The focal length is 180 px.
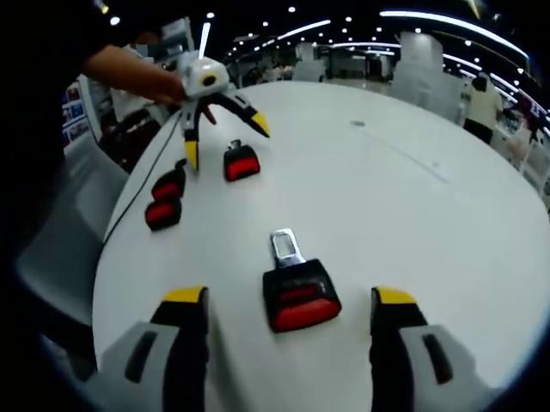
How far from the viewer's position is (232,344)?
10.6cm

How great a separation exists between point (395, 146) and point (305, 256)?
28.8cm

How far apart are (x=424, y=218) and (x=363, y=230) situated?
0.09 metres

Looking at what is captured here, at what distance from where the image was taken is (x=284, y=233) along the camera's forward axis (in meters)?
0.17

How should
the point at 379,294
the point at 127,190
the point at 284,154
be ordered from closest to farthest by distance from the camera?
the point at 379,294
the point at 284,154
the point at 127,190

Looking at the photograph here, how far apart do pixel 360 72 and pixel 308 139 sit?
6.16m

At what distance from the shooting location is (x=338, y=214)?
0.19 metres

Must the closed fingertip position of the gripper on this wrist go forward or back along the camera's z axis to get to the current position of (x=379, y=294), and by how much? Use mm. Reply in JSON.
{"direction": "back", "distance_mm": 48}

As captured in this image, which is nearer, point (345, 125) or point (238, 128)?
point (345, 125)

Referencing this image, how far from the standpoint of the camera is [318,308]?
0.10 m

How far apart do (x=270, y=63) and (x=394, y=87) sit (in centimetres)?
572.3

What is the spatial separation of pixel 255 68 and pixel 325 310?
6.67 metres

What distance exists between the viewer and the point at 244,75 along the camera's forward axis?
14.867ft

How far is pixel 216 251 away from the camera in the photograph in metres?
0.17

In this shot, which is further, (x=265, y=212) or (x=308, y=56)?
(x=308, y=56)

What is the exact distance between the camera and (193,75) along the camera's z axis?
187 millimetres

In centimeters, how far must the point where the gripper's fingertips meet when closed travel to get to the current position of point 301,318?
2.9

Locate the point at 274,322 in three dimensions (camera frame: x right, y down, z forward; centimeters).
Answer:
(-0.5, 7.1, 9.9)

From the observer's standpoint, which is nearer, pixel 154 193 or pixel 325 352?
pixel 325 352

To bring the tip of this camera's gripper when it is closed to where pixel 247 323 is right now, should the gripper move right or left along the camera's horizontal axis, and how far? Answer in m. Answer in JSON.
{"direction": "left", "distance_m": 0.031}

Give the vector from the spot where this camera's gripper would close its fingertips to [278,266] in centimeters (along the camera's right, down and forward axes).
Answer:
(-0.8, -1.4, 2.1)

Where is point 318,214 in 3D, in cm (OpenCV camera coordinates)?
(3.8, 0.4, 19.0)

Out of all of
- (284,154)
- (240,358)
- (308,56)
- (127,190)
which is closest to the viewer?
(240,358)

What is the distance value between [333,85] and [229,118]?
856 mm

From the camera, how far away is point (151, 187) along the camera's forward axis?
0.29 meters

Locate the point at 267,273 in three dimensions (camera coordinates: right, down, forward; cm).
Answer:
(-1.1, 4.6, 12.6)

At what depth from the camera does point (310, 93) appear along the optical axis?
28.75 inches
